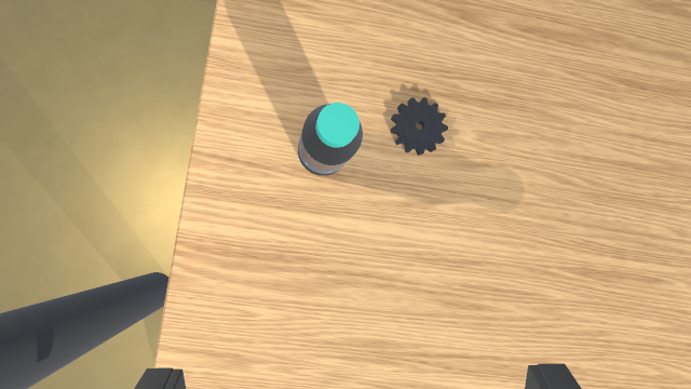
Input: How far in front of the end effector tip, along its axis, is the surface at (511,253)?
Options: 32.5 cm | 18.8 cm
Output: 32.5 cm
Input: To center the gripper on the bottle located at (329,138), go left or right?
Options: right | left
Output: left
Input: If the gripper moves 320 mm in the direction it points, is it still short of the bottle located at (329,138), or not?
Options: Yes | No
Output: No
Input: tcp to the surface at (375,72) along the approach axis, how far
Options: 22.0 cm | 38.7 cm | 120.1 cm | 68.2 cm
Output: 38.7 cm
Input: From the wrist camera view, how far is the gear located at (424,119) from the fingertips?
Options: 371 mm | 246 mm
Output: 371 mm
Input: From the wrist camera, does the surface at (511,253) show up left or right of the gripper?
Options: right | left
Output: right
